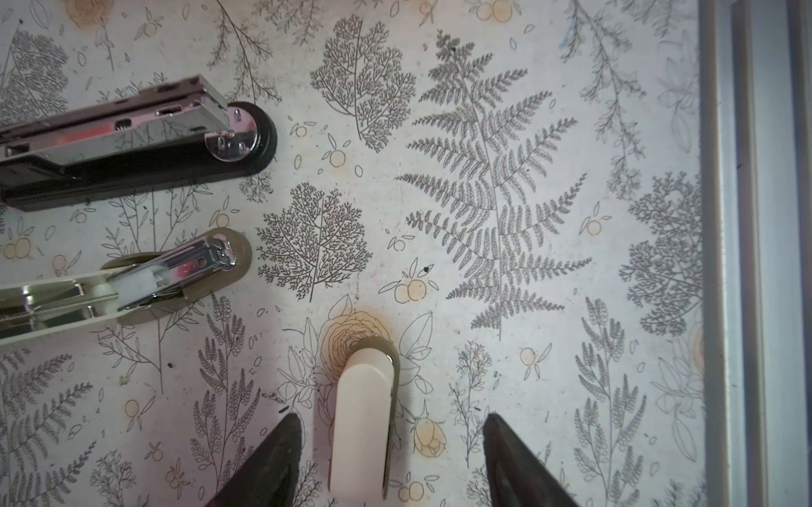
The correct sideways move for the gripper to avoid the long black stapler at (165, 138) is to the right.
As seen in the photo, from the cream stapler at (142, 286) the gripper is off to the right.
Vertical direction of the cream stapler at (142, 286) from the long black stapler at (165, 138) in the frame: down
